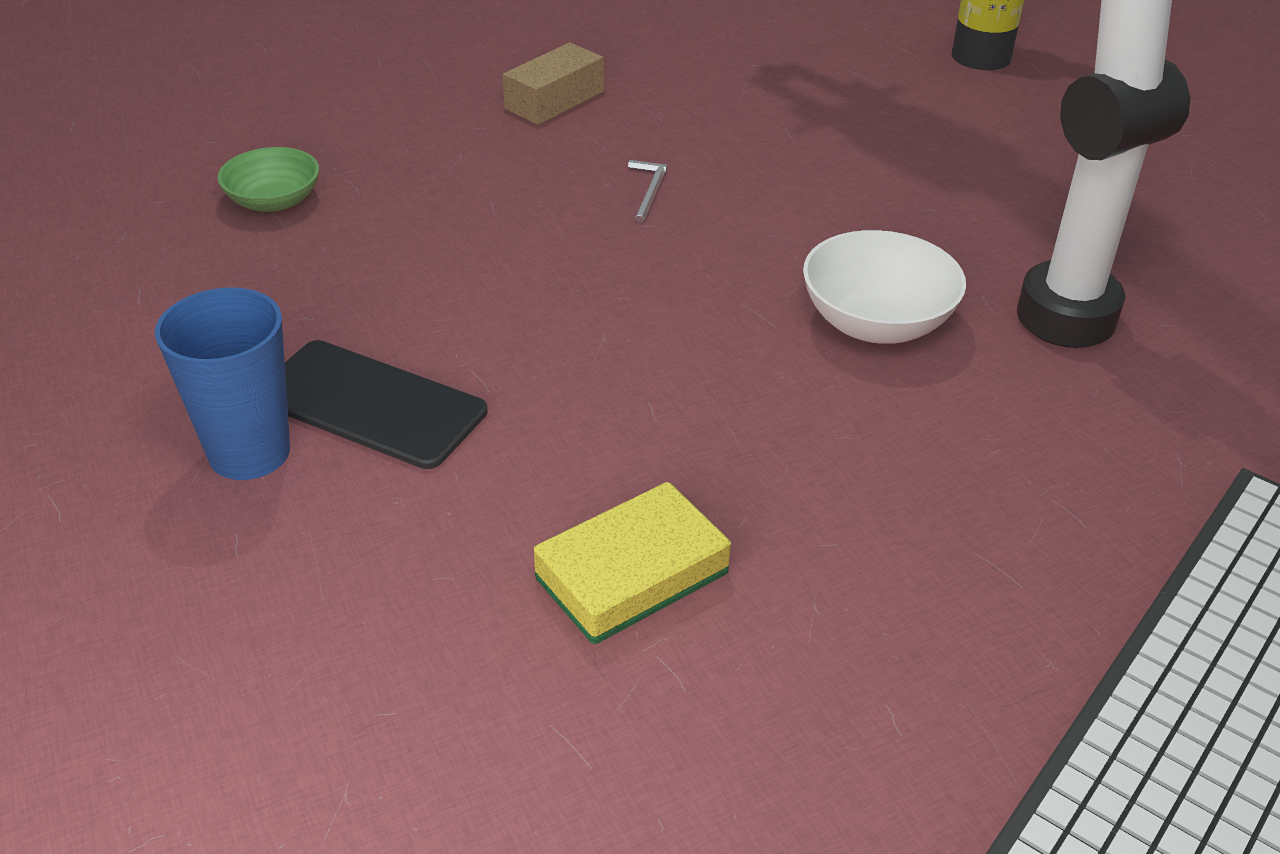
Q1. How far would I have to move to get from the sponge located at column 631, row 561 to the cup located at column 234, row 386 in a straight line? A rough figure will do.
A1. approx 0.27 metres

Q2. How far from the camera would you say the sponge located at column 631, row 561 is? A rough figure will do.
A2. About 0.80 metres from the camera.

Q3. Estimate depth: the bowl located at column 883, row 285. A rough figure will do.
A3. About 1.05 metres from the camera.

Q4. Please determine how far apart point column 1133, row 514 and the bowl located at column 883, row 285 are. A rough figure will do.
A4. Around 0.28 metres, point to point.

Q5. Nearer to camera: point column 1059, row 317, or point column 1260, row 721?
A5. Pretty sure it's point column 1260, row 721.

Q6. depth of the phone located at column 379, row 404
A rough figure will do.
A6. Maybe 0.94 metres.

